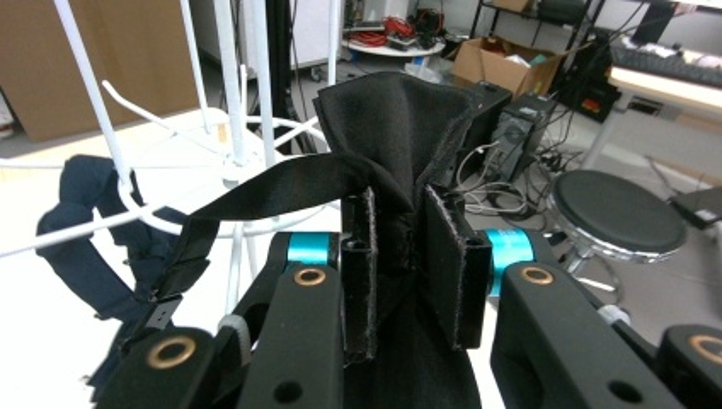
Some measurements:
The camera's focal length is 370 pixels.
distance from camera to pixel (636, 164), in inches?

I'd say 78.9 in.

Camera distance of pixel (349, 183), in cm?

That's 9.0 cm.

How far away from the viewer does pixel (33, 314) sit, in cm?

I'd estimate 31.9 cm.

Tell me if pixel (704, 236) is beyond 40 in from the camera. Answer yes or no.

Yes

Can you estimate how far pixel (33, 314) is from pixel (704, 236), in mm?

approx 2243 mm

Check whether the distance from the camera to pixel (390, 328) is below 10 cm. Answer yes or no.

Yes

